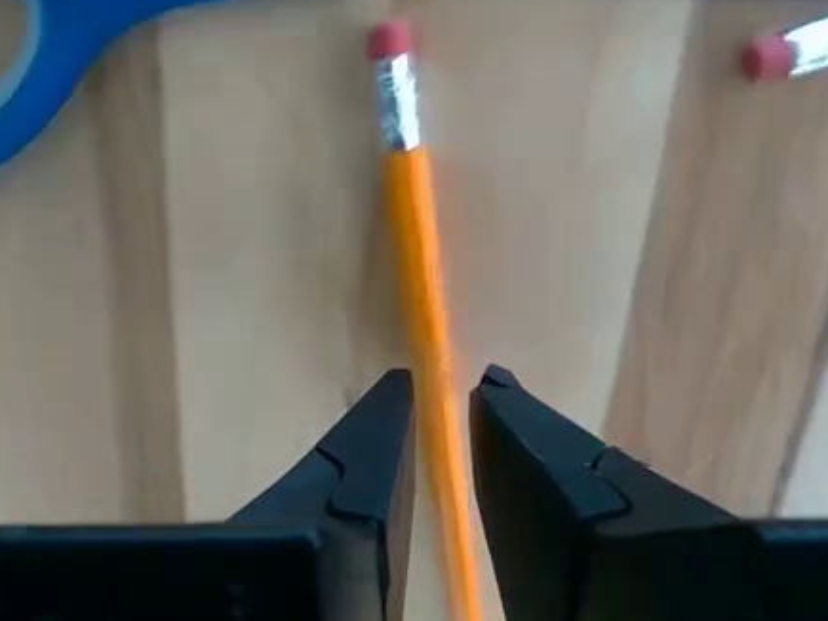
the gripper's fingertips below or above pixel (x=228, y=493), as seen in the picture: above
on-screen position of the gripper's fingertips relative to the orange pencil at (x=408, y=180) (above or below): below
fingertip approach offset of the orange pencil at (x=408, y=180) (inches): 0.4
